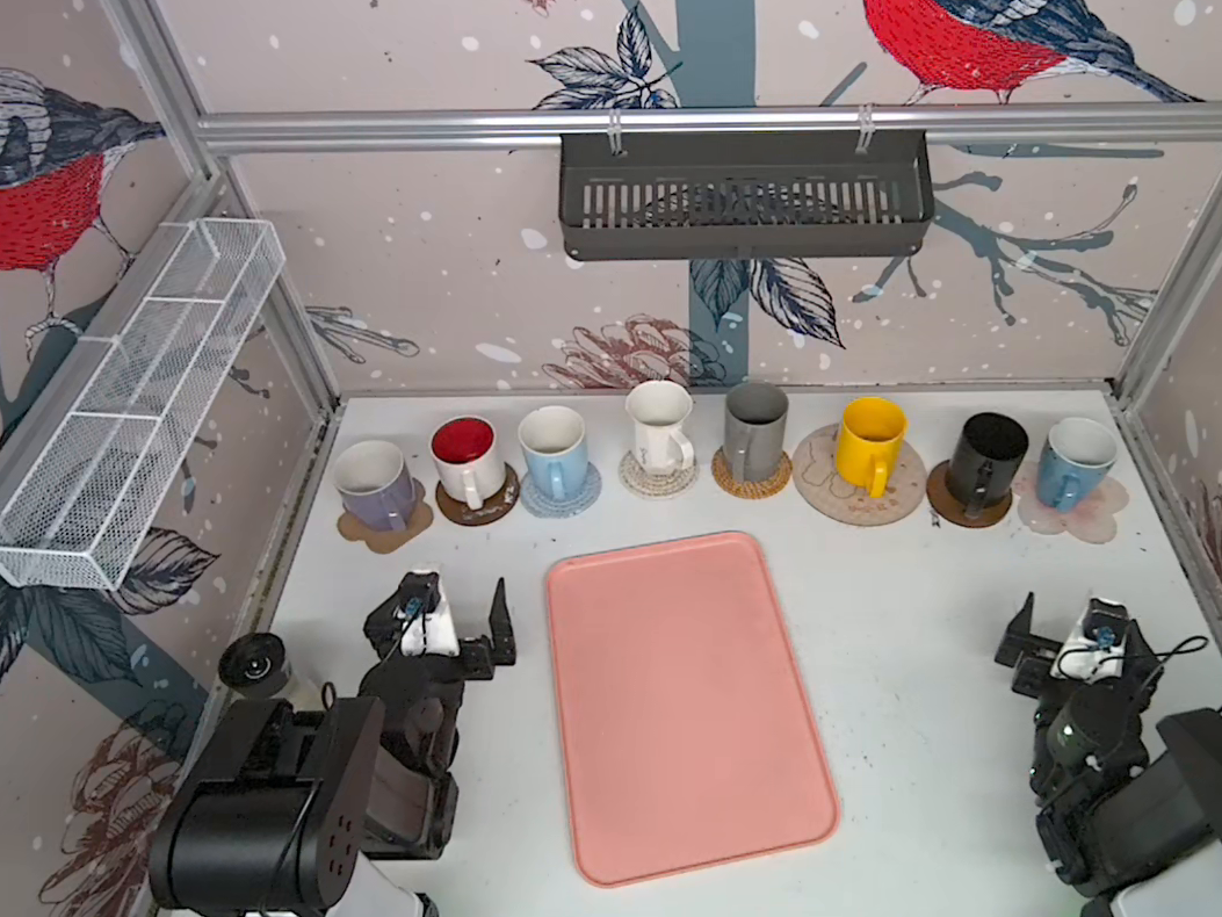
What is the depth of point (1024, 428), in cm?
104.8
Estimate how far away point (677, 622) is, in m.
0.996
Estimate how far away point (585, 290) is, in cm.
114.7
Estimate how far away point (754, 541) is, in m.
1.066
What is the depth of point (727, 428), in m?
1.082
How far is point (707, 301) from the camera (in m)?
1.174
